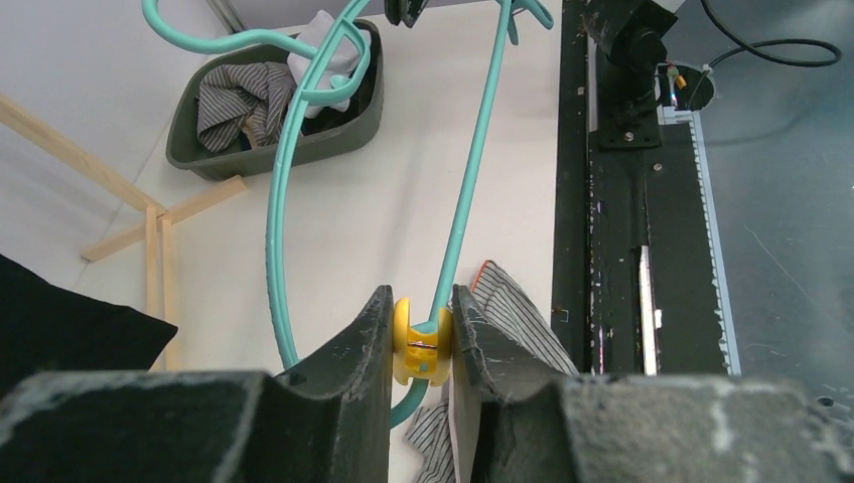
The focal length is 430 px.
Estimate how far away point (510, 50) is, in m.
0.676
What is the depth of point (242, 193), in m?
0.663
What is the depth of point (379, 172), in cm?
61.6
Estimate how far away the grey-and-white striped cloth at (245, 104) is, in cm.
64.5
